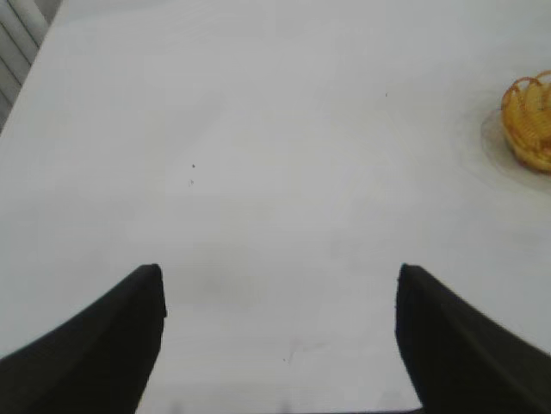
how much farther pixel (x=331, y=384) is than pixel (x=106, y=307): 22.8 centimetres.
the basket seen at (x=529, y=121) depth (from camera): 41.3 centimetres.
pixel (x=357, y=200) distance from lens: 41.0 centimetres.
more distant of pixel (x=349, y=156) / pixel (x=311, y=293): Pixel (x=349, y=156).
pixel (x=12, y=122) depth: 46.0 centimetres.
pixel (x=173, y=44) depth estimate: 53.2 centimetres.
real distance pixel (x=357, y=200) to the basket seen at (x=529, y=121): 17.4 centimetres.
